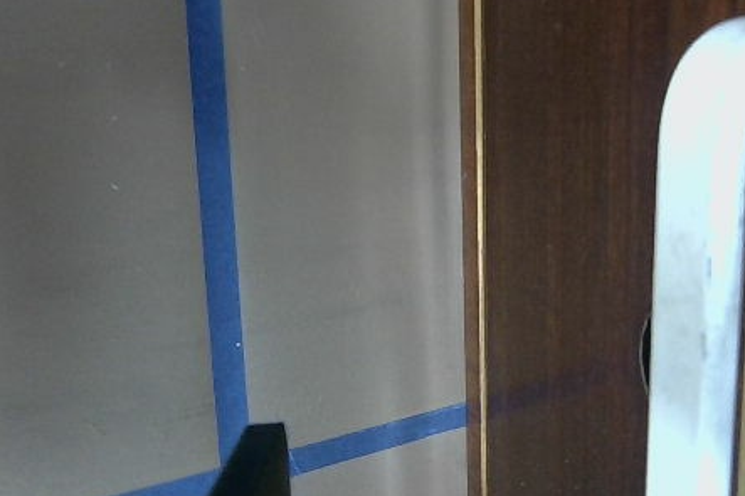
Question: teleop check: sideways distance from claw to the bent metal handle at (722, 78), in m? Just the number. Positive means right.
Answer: +0.027

